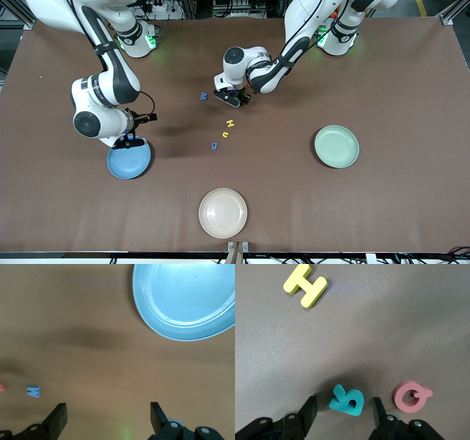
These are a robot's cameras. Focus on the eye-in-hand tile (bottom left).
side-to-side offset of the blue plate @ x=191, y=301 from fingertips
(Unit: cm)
About 13.3 cm to the right.
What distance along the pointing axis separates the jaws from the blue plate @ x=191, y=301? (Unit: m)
About 0.087 m, forward only.
